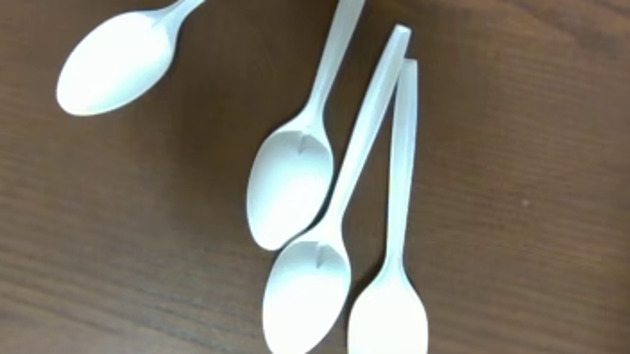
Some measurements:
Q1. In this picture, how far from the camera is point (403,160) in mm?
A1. 289

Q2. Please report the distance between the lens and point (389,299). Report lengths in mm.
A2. 274

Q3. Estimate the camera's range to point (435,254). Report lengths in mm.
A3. 286

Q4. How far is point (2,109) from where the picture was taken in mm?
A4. 265

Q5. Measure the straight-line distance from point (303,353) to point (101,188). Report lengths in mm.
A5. 123

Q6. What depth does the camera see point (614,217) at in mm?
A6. 302

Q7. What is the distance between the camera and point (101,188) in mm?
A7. 267

